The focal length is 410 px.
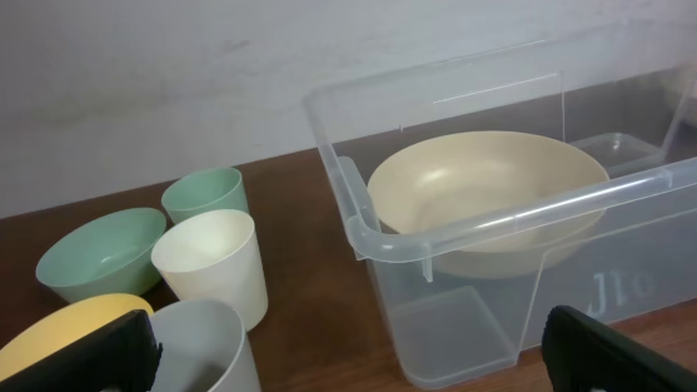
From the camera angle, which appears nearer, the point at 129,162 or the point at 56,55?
the point at 56,55

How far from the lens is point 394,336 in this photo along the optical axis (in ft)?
0.758

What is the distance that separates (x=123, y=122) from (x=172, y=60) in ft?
0.375

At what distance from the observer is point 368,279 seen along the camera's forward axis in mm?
365

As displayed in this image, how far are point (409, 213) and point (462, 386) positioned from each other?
6.56 inches

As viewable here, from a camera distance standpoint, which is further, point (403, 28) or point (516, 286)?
point (403, 28)

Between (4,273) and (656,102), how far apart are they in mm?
758

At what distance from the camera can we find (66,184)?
597 mm

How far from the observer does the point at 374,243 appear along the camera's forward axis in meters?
0.183

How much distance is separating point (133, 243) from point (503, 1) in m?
0.587

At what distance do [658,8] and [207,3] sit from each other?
0.678 meters

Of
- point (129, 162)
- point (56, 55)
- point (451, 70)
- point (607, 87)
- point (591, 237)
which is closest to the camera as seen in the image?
point (591, 237)

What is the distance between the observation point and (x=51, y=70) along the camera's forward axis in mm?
527

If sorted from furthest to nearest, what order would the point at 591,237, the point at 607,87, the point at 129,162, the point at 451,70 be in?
the point at 129,162 > the point at 607,87 > the point at 451,70 > the point at 591,237

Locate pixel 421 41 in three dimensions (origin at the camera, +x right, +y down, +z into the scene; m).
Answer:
(0.106, -0.225, 0.587)

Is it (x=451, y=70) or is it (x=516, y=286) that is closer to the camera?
(x=516, y=286)

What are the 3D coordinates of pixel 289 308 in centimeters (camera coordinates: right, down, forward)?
(-5.0, 9.6, 35.2)

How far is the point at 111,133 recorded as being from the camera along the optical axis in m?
0.576

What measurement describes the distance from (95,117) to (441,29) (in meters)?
0.504

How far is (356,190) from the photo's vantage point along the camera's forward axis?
9.49 inches

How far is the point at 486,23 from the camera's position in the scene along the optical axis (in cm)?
58.8

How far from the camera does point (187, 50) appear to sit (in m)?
0.544

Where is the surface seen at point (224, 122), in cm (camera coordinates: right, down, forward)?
(-18.1, -10.8, 59.6)
